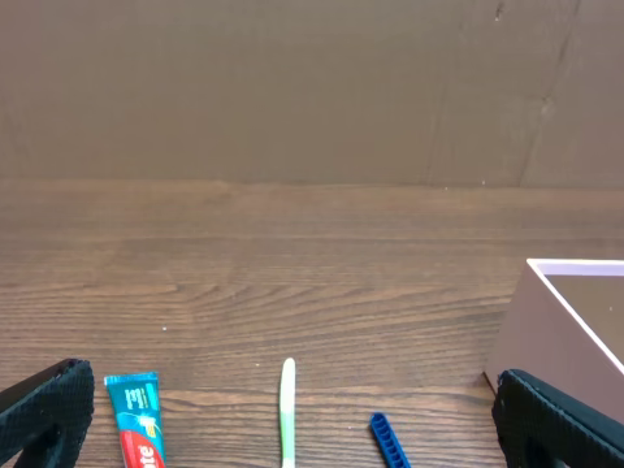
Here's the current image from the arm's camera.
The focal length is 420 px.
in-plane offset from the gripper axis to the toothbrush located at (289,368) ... 2 mm left, 148 mm down
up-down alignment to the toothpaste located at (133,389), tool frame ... 143 mm down
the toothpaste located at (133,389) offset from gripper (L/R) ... 105 mm left
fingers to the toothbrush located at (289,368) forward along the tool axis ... 160 mm
